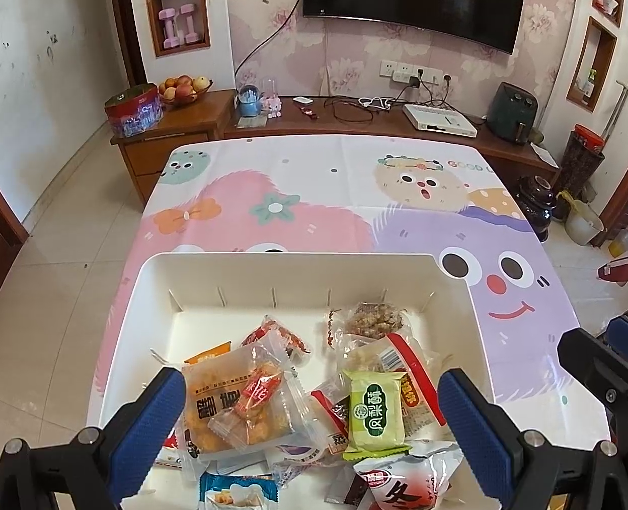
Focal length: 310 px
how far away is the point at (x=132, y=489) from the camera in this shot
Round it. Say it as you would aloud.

two inches

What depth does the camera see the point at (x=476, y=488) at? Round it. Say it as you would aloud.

seven inches

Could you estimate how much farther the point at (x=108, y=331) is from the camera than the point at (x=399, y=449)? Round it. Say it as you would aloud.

five inches

